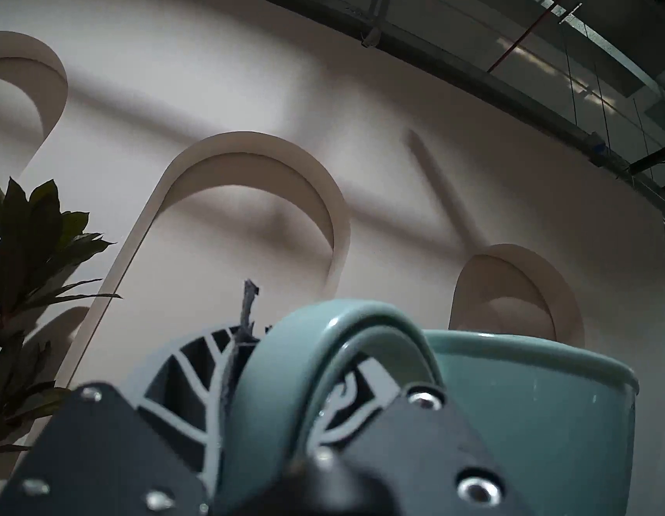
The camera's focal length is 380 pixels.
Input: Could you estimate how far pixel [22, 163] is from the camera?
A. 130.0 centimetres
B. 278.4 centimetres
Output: A. 130.0 centimetres
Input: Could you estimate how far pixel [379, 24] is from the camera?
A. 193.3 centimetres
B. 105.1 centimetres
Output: A. 193.3 centimetres
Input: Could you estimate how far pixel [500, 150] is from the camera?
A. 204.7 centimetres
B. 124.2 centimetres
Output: A. 204.7 centimetres
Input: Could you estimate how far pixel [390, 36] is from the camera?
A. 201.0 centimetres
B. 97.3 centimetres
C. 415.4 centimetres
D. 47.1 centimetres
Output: A. 201.0 centimetres
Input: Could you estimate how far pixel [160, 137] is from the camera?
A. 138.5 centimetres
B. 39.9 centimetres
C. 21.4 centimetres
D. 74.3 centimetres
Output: A. 138.5 centimetres
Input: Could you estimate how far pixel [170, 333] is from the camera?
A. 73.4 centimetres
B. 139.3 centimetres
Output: B. 139.3 centimetres
